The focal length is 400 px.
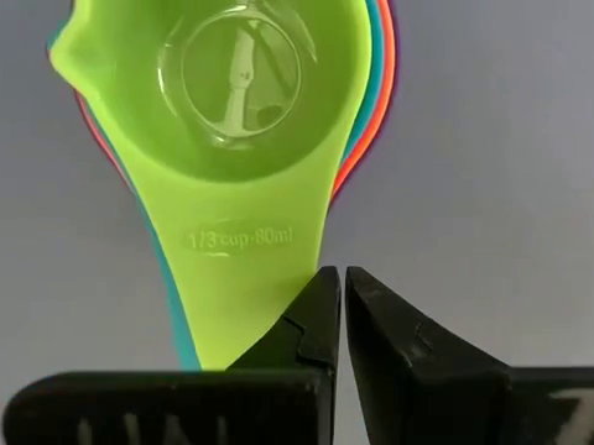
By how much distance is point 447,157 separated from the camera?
159 millimetres

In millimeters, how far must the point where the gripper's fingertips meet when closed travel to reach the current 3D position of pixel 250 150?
52

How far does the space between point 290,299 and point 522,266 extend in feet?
0.371

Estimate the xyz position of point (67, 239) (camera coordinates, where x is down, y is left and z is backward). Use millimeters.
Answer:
(7, 92, -164)

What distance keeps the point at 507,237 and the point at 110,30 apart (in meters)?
0.158

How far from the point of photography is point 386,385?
0.067 metres

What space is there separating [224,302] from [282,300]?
0.015 m

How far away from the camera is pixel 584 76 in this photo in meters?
0.154

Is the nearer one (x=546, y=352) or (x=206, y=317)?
(x=206, y=317)

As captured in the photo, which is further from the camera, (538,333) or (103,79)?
(538,333)

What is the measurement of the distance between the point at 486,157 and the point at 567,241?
5.1 cm

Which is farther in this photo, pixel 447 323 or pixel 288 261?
pixel 447 323

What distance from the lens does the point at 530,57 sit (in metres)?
0.153

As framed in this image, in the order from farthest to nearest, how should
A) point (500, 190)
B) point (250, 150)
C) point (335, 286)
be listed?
point (500, 190) → point (250, 150) → point (335, 286)

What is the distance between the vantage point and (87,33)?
9.5 centimetres

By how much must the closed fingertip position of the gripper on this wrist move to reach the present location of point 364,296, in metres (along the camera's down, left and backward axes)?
(-0.003, 0.000, 0.023)

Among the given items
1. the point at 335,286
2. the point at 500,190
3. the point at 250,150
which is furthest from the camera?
the point at 500,190

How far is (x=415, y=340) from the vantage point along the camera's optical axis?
6.5cm

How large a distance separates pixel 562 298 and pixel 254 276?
0.141 meters

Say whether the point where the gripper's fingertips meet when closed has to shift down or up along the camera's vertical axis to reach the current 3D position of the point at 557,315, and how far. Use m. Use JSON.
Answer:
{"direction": "down", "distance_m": 0.022}

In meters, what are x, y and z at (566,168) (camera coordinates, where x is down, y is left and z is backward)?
(-0.022, -0.110, -0.160)

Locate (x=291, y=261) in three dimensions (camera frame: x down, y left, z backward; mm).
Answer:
(10, 1, -105)

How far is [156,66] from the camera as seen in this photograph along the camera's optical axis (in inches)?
4.68

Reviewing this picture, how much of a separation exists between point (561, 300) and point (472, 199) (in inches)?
2.40

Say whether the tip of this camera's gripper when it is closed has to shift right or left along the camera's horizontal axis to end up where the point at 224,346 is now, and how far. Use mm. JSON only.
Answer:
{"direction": "left", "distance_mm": 34}

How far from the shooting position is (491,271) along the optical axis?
0.547ft

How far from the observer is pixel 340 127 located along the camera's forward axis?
99mm
